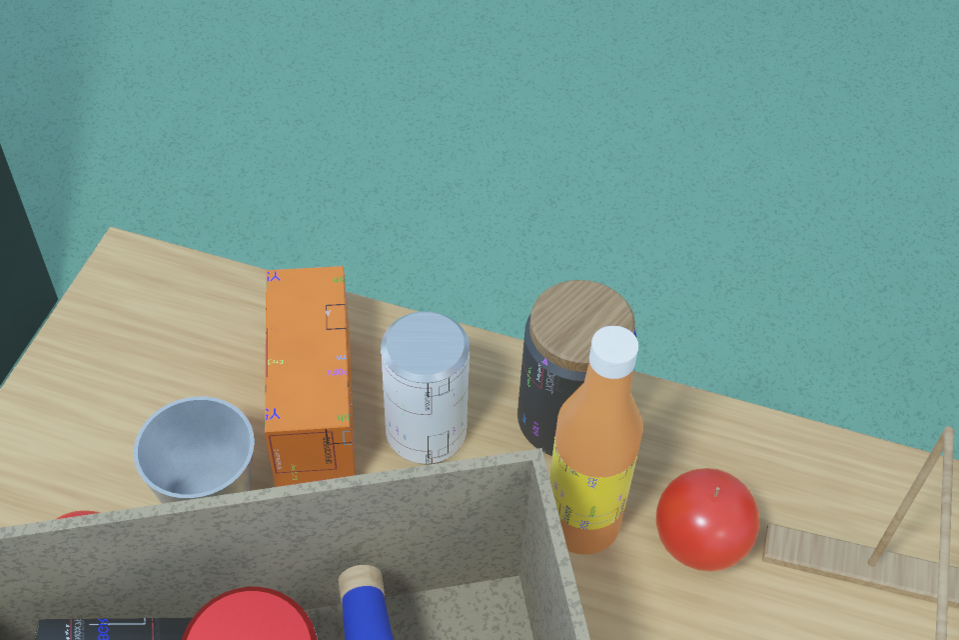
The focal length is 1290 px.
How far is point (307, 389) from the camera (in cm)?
96.9
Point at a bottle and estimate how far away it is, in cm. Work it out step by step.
Pixel: (597, 445)
Edge pixels: (556, 430), (638, 449)
Size in the image = sqrt((638 - 556)^2 + (449 - 430)^2) = 84 px
Actual size ≈ 5.8 cm
Distance from the camera = focal length * actual size / size in the image = 1290 * 5.8 / 84 = 89.1 cm
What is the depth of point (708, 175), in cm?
237.4
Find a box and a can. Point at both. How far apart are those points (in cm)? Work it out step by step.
Box: pixel (308, 376), depth ≈ 97.6 cm
Can: pixel (426, 386), depth ≈ 94.4 cm
Offset in the image plane ≈ 9.1 cm
Depth offset = 97.6 - 94.4 = 3.2 cm
Straight-line distance = sqrt(offset in the image plane^2 + depth offset^2) = sqrt(9.1^2 + 3.2^2) = 9.6 cm
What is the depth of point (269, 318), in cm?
100.8
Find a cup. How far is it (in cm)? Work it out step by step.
Pixel: (195, 450)
Edge pixels: (134, 456), (253, 439)
Size in the image = sqrt((253 - 134)^2 + (456 - 439)^2) = 120 px
Actual size ≈ 8.7 cm
Distance from the camera = focal length * actual size / size in the image = 1290 * 8.7 / 120 = 93.5 cm
